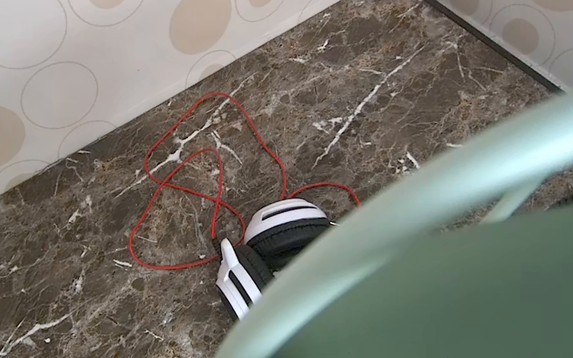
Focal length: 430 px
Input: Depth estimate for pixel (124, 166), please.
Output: Somewhere near 59.2 centimetres.
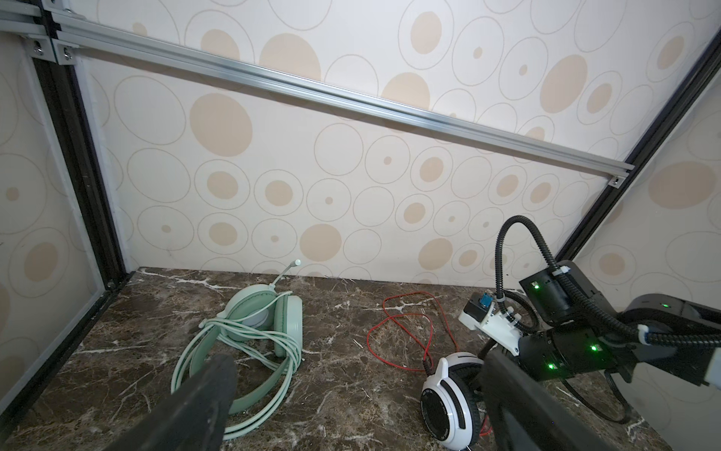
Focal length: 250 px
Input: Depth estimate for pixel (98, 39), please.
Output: Somewhere near 35.9 centimetres.
